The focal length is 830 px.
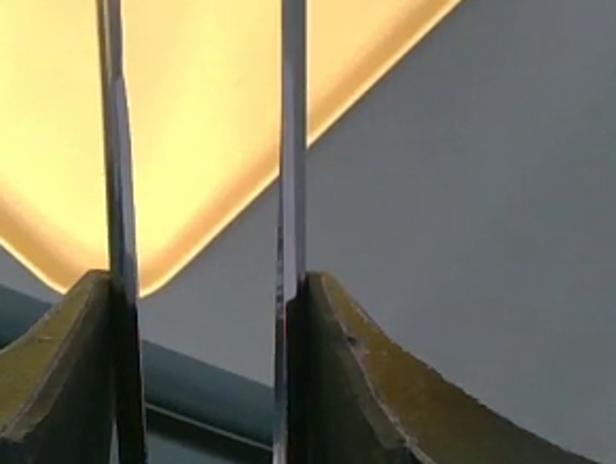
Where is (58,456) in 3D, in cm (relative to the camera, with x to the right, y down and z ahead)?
(-2.3, 2.0, 7.6)

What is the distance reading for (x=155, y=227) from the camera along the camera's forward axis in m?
0.318

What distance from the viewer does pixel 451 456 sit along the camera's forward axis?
7.4cm

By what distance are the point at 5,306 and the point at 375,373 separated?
270mm

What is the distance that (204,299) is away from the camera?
0.333 metres

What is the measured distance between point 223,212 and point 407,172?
0.237 feet

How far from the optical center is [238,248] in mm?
327

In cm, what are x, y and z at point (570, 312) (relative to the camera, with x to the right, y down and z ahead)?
(10.5, 3.2, 34.9)

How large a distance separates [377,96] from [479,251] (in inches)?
2.97

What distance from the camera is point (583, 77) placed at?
1.032 ft

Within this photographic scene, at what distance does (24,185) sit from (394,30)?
0.149 meters

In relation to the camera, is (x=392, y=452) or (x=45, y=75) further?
(x=45, y=75)

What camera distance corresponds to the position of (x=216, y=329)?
338 millimetres

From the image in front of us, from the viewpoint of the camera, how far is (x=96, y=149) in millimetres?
305

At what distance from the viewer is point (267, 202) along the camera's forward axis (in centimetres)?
32.1

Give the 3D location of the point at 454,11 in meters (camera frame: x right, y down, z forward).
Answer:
(0.052, -0.080, 0.301)

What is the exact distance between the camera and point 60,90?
0.296 m

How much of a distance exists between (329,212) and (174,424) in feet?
0.380

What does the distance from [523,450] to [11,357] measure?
0.195ft
